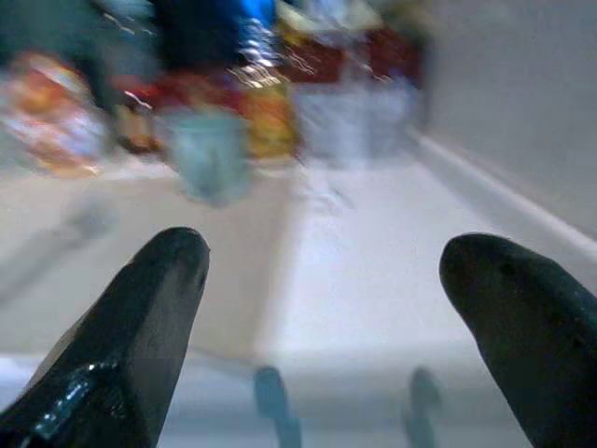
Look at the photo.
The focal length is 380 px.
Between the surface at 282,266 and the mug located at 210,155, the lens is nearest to the surface at 282,266.
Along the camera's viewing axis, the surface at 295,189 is 16.9 inches out.
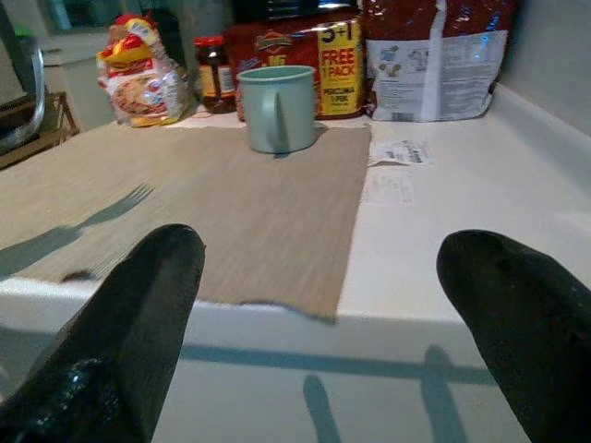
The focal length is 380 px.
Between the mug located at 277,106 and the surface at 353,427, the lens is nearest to the surface at 353,427.
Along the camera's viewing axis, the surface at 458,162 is 14.1 inches out.
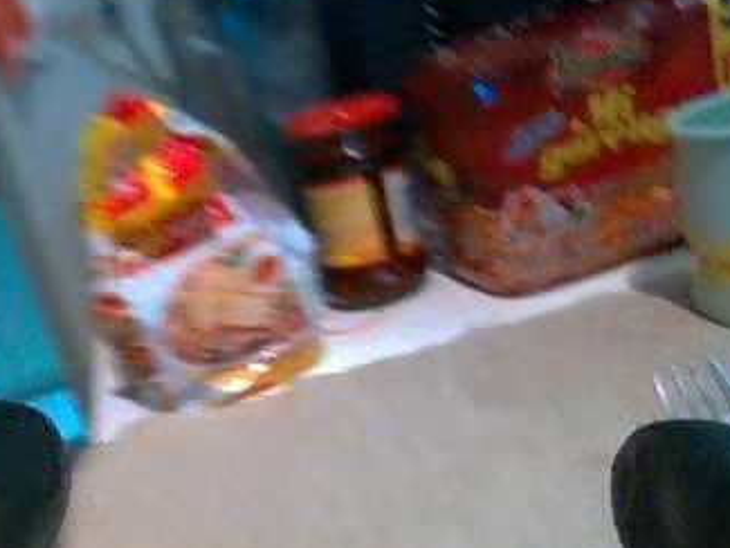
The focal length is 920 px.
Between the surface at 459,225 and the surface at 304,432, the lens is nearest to the surface at 304,432.
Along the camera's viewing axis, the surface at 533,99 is 18.0 inches out.
